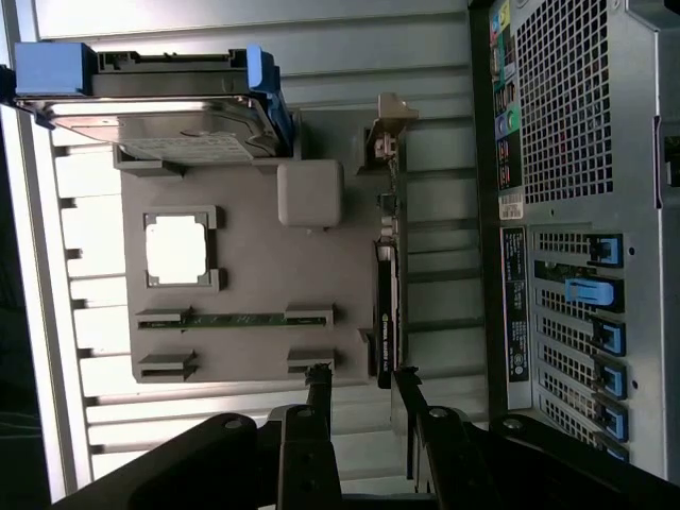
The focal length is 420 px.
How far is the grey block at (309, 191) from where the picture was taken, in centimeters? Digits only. 18.3
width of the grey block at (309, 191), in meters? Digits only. 0.028
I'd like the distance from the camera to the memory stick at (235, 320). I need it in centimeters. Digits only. 31.2
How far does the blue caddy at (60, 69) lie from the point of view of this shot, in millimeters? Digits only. 164
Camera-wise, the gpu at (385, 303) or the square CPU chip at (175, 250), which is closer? gpu
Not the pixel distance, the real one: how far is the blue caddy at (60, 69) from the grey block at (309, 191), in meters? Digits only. 0.109
